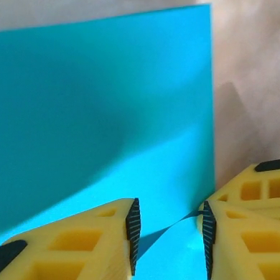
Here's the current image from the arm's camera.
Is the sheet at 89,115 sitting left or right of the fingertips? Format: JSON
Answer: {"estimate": "left"}
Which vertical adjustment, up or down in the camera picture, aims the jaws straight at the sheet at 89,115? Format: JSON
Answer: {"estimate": "up"}
